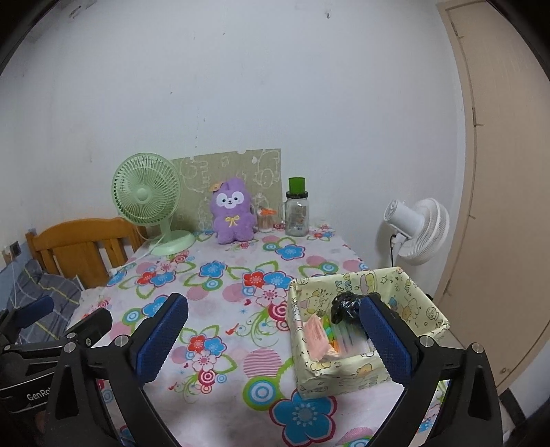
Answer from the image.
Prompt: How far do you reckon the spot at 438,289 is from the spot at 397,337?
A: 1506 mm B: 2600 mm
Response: A

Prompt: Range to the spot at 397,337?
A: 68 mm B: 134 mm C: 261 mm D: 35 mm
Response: A

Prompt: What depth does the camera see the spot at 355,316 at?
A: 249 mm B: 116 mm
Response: A

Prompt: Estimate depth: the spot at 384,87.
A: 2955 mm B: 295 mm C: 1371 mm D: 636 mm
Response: D

